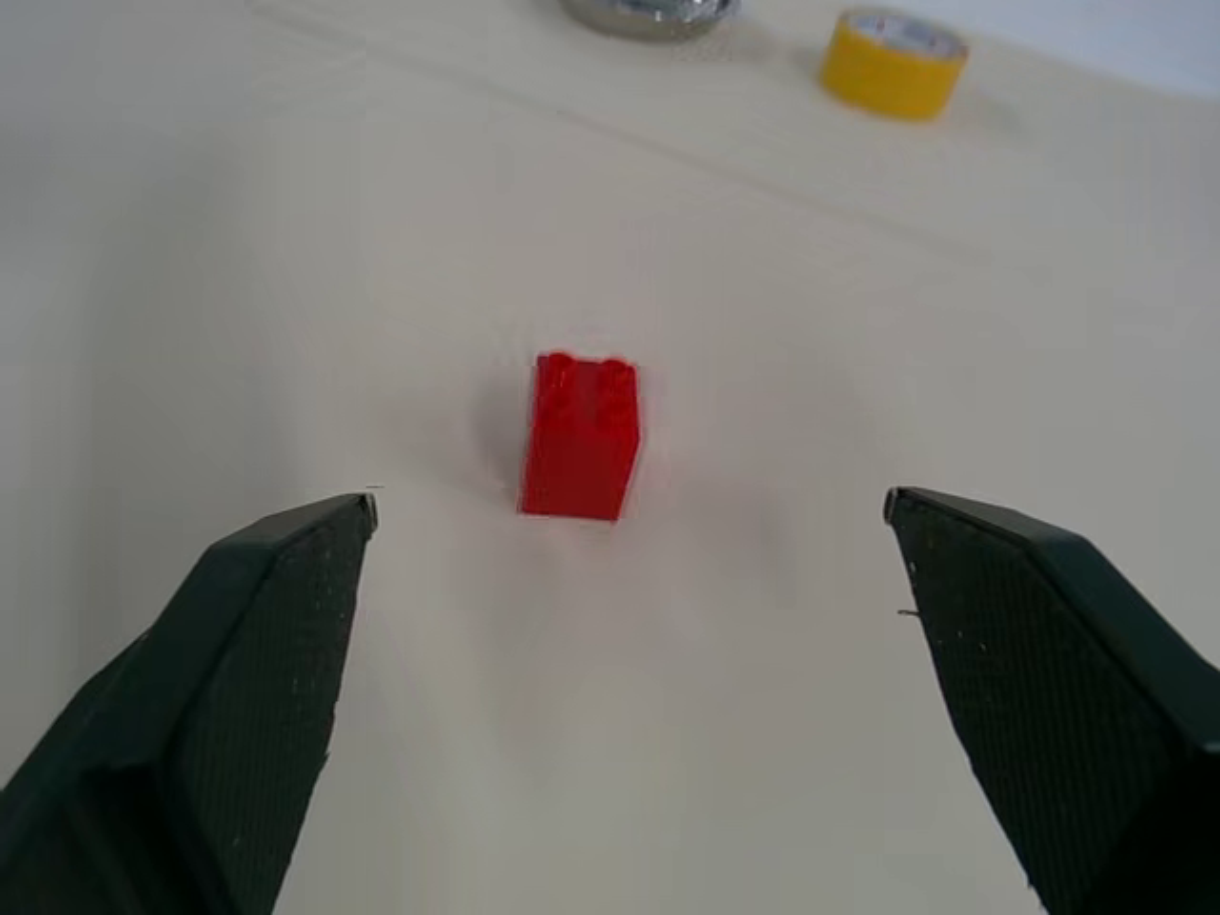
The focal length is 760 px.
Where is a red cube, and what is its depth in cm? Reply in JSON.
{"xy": [584, 437], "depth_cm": 19.9}
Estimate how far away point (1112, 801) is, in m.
0.062
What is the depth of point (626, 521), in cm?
22.2
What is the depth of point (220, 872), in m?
0.061
